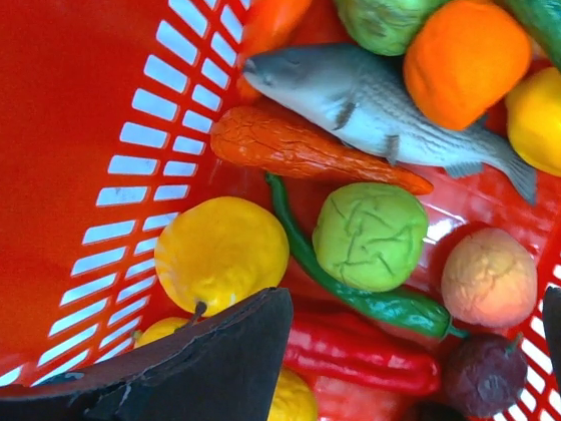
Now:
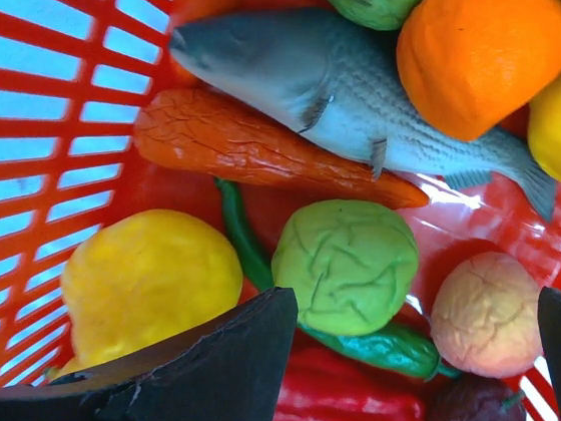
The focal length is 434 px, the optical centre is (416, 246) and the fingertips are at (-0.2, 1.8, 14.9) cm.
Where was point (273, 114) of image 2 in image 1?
[314, 119]
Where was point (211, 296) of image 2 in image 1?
[270, 255]
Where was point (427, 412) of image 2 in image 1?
[442, 370]
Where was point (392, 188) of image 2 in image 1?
[404, 177]
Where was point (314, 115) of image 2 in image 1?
[344, 117]
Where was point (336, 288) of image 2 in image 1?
[366, 242]
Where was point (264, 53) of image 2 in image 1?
[310, 73]
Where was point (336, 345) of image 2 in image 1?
[364, 307]
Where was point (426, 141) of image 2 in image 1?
[428, 138]
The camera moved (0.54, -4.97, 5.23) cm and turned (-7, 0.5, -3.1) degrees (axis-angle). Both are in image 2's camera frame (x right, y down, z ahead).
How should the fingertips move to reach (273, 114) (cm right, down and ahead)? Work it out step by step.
In image 1: (314, 119)
Lens distortion: small
Without the rotation = (314, 119) rotated by (7, -0.5, 3.1) degrees = (314, 53)
Shift in y = 53 - 114 = -61 px
Pixels from centre = 53 - 246 = -193 px
Depth = (focal length * move down - pixels from centre * move ahead) / shift = (434 * (-4.97) - (-193) * 5.23) / (-61) = (-2156.98 - (-1009.39)) / (-61) = -1147.59 / (-61) = 18.8 cm
Right of the camera = (x - centre x) * depth / focal length = (273 - 416) * 18.8 / 434 = -6.2 cm
Down from the camera = (y - centre y) * depth / focal length = (114 - 246) * 18.8 / 434 = -5.7 cm
From the fingertips = (right, down, depth) - fingertips = (-6.2, -5.7, 18.8) - (-0.2, 1.8, 14.9) = (-6.0, -7.5, 3.9) cm
Would closing now pinch that exact spot? no
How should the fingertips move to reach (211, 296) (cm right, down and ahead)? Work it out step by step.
In image 1: (270, 255)
Lens distortion: small
Without the rotation = (270, 255) rotated by (7, -0.5, 3.1) degrees = (266, 194)
Shift in y = 194 - 296 = -102 px
Pixels from centre = 194 - 246 = -52 px
Depth = (focal length * move down - pixels from centre * move ahead) / shift = (434 * (-4.97) - (-52) * 5.23) / (-102) = (-2156.98 - (-271.96)) / (-102) = -1885.02 / (-102) = 18.5 cm
Right of the camera = (x - centre x) * depth / focal length = (211 - 416) * 18.5 / 434 = -8.7 cm
Down from the camera = (y - centre y) * depth / focal length = (296 - 246) * 18.5 / 434 = 2.1 cm
From the fingertips = (right, down, depth) - fingertips = (-8.7, 2.1, 18.5) - (-0.2, 1.8, 14.9) = (-8.5, 0.3, 3.6) cm
Would closing now pinch that exact spot? no
